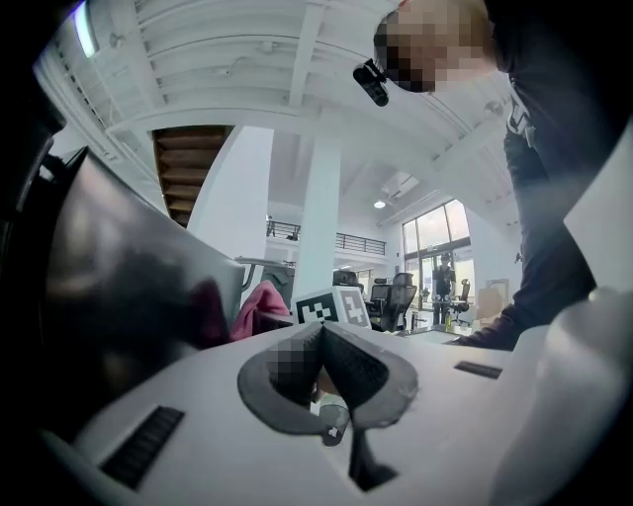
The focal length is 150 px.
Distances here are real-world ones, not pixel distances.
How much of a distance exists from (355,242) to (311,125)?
6.03 meters

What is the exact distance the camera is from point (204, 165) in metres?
1.62

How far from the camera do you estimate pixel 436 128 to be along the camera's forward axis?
3.825 ft

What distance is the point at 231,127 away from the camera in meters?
1.35

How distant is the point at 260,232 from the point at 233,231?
1.95m

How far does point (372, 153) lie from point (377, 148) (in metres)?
0.08

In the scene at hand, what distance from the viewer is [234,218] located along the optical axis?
5.521ft

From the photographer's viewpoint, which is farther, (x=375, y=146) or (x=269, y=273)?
(x=375, y=146)

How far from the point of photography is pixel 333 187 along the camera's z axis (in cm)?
100.5

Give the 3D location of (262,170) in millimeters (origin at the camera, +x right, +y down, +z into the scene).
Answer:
(-1080, -1476, 2517)

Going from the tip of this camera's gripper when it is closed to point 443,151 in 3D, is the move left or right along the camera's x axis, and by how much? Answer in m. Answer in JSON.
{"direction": "right", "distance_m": 1.622}

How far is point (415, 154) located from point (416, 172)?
0.844ft

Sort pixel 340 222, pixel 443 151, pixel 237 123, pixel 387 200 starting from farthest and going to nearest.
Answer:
pixel 340 222 > pixel 387 200 > pixel 443 151 > pixel 237 123

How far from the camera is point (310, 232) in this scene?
2.924 feet

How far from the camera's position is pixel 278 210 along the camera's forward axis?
653.3cm

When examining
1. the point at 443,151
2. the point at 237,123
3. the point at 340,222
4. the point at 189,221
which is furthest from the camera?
the point at 340,222

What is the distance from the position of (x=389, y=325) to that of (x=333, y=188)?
169.3 cm

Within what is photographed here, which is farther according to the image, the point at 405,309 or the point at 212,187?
the point at 405,309

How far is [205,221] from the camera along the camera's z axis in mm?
1025

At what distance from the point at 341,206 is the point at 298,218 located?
2094 mm

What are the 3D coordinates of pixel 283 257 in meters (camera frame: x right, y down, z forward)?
(-1.646, 0.389, 6.570)

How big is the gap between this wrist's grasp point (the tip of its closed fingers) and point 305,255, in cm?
75.1

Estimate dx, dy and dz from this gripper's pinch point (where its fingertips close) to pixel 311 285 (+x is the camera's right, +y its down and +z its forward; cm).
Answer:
(-5.9, 15.3, 71.8)

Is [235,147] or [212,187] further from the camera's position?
[235,147]

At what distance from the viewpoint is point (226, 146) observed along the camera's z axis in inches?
44.24

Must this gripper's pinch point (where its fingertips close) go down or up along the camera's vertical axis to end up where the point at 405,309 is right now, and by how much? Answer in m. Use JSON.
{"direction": "down", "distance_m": 0.708}

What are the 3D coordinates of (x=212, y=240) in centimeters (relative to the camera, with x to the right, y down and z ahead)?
(-99.1, -7.5, 119.7)
